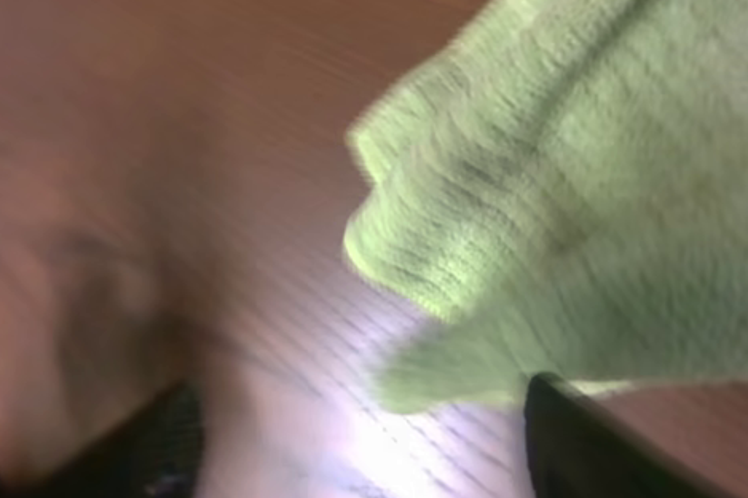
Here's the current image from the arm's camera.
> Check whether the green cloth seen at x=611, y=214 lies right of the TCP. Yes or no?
yes
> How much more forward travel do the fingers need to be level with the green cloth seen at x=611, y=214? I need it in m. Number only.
0.080
